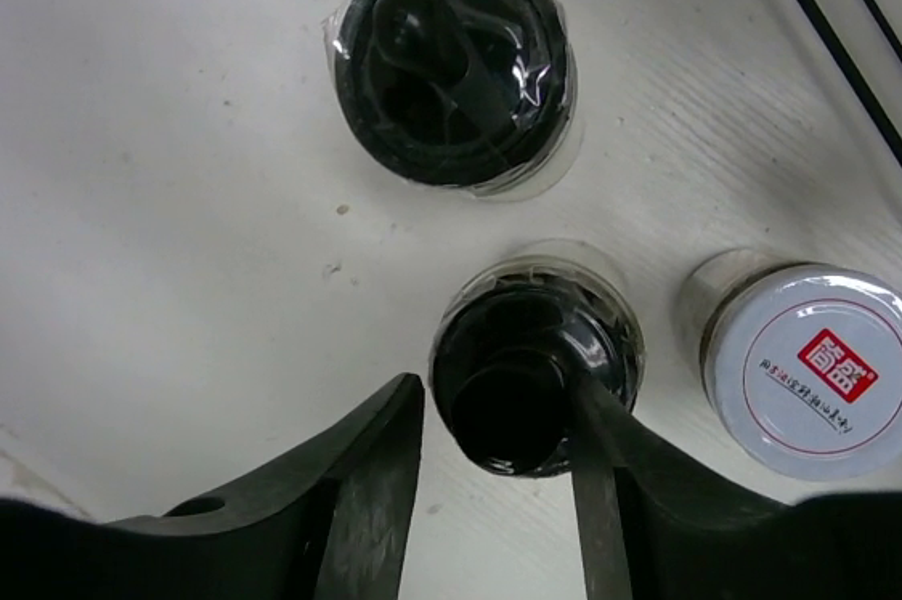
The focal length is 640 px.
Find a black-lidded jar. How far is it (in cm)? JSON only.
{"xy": [422, 24], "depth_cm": 12.8}
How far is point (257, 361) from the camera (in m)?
0.30
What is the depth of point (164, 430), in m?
0.31
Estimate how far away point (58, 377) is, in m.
0.31
